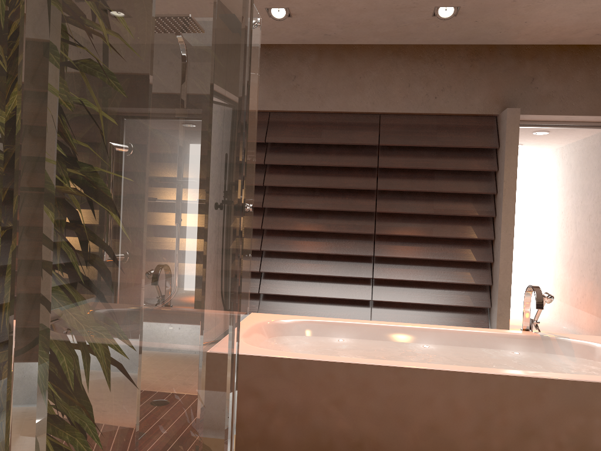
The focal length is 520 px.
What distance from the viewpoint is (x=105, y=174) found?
26 cm

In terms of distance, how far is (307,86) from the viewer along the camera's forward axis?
456cm

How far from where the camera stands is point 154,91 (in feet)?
1.04

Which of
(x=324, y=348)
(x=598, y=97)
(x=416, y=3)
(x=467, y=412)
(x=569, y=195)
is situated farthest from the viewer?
(x=569, y=195)

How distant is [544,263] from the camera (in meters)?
4.60

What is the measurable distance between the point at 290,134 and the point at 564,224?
2.53m

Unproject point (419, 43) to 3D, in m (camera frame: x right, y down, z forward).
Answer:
(0.96, -1.46, 4.17)

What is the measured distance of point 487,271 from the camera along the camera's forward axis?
437 centimetres

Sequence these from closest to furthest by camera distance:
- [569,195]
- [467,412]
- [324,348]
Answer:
[467,412], [324,348], [569,195]

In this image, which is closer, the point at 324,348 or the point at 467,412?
the point at 467,412

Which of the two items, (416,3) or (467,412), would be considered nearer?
(467,412)

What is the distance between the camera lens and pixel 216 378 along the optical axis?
0.48 metres

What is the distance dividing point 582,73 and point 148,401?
482 cm

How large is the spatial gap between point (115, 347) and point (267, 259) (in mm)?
4331

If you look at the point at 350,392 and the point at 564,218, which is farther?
the point at 564,218

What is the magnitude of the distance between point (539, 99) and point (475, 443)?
326 cm

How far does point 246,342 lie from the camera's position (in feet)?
8.05

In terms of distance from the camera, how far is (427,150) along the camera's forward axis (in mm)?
4450

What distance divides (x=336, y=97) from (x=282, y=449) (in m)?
3.18

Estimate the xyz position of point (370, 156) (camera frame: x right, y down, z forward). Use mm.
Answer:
(598, -593, 4473)

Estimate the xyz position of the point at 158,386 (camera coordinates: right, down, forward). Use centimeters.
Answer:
(-9, 11, 34)

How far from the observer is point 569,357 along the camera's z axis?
263 cm

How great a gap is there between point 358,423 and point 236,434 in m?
0.50
